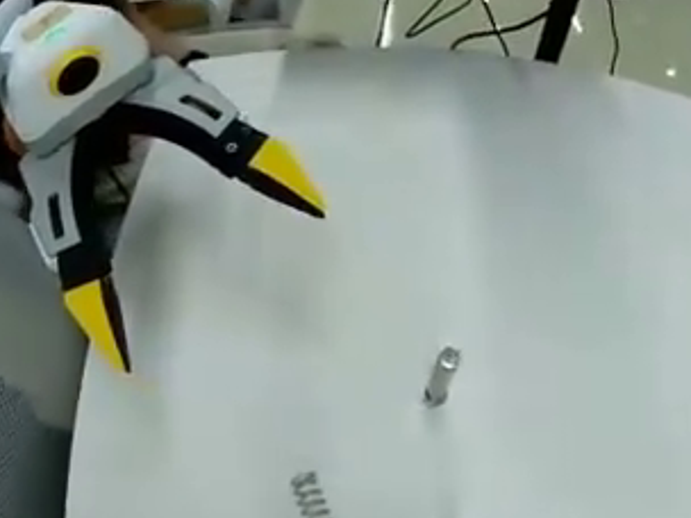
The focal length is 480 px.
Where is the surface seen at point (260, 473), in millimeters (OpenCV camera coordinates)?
(-51, 121, 253)

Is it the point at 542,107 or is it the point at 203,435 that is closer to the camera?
the point at 203,435

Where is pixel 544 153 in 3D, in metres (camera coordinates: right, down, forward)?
(0.170, -0.100, 0.393)

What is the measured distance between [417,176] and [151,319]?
0.224 m

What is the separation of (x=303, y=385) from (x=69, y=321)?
182 mm

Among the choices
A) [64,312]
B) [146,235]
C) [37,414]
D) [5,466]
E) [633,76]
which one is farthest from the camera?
[633,76]

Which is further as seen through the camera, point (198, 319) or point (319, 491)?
point (198, 319)

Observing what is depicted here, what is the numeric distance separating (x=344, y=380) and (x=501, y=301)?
118 millimetres

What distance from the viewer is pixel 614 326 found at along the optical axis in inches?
11.75

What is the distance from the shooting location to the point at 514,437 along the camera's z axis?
0.259 m

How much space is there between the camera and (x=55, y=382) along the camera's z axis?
29.2 cm

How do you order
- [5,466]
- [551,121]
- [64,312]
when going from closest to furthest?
[5,466]
[64,312]
[551,121]

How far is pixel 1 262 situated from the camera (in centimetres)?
26.3

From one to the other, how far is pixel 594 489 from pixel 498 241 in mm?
183

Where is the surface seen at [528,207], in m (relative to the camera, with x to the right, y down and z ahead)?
(0.140, -0.045, 0.357)

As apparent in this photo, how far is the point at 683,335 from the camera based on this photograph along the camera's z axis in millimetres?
294

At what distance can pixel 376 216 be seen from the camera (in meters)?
0.353

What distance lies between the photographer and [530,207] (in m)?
0.357

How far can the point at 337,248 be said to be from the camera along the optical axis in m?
0.338

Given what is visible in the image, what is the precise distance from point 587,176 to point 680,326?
0.151 metres

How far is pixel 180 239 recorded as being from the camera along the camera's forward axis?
1.150ft

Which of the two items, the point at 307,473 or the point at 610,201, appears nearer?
the point at 307,473

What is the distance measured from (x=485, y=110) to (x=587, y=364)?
0.253 metres
